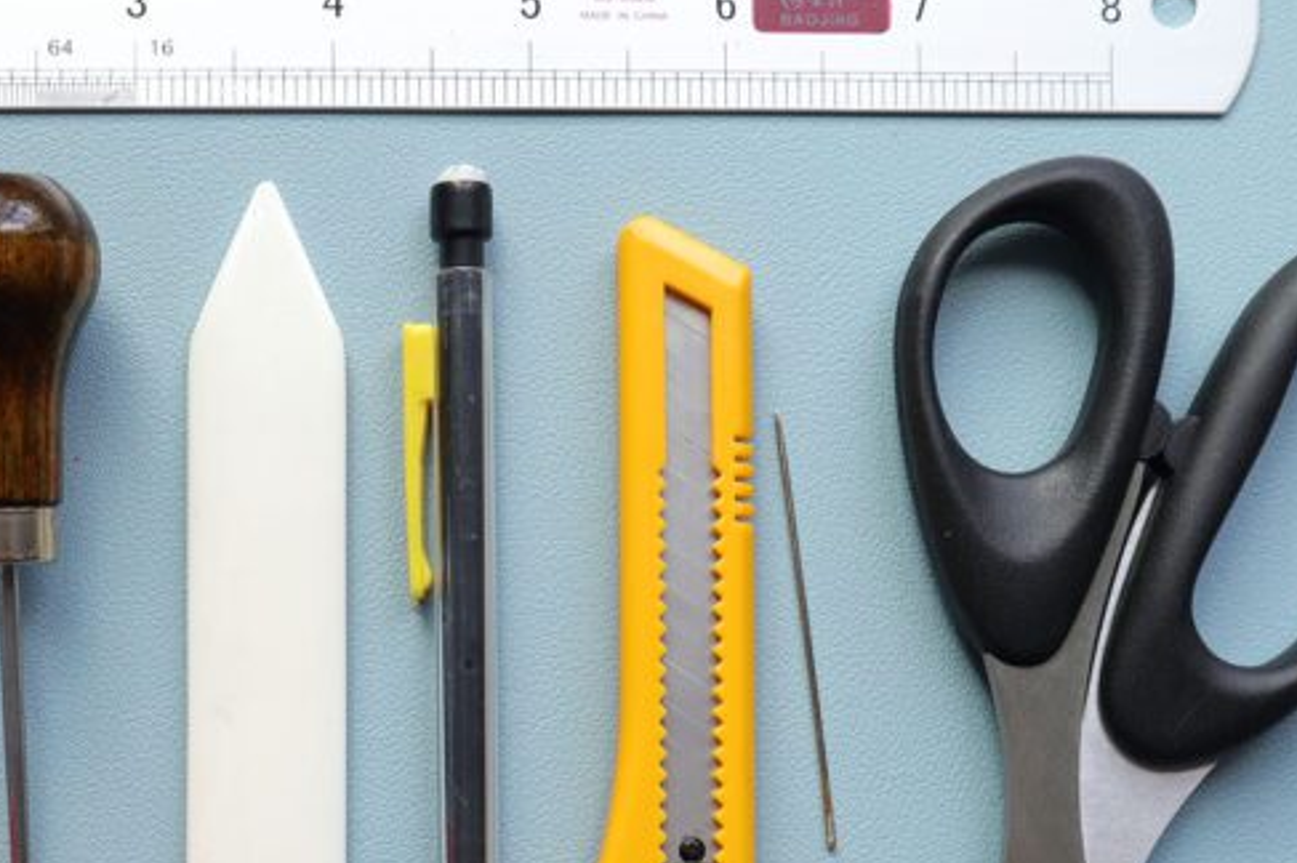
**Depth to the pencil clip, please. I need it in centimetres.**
Its depth is about 33.8 cm.

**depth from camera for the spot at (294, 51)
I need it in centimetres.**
34.7 cm or so.

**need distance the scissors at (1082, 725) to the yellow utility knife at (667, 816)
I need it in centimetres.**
About 5.6 cm apart.

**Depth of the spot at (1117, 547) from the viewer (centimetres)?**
33.3 cm or so.

